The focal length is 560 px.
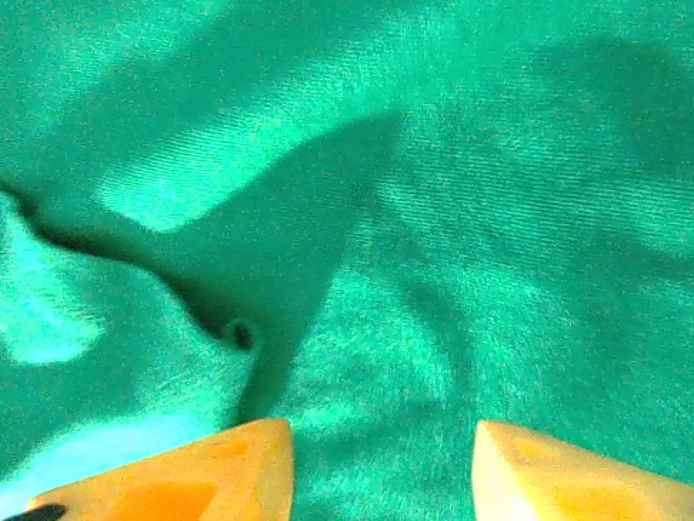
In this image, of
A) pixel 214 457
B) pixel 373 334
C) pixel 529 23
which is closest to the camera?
pixel 214 457

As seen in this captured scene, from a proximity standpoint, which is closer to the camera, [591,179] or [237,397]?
[591,179]

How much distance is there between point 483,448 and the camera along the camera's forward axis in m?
0.086

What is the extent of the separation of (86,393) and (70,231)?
0.151 feet

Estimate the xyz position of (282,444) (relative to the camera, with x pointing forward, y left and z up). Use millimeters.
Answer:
(87, 10, -28)

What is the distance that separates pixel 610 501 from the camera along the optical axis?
7.1 cm

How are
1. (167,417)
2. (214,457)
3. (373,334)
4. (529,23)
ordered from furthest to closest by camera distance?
(167,417)
(373,334)
(529,23)
(214,457)

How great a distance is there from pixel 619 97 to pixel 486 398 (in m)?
0.066

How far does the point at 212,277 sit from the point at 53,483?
0.090 meters

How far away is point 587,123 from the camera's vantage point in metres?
0.104

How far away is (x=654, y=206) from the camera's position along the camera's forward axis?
10.1 cm

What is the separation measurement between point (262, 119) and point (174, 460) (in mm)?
76

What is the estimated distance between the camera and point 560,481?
70 millimetres

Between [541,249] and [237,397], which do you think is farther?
[237,397]

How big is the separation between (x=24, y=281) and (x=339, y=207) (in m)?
0.100

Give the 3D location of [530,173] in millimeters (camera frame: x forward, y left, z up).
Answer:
(109, -36, 17)

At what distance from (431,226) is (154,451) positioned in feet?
0.328

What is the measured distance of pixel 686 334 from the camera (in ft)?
0.336

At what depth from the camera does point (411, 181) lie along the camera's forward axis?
0.386 ft

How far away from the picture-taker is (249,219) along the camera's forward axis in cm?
13.4

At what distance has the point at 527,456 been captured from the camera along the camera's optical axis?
7.7 centimetres

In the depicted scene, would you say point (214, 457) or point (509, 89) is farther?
point (509, 89)

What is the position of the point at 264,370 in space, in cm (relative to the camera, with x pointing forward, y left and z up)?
(13.9, 2.0, -2.7)
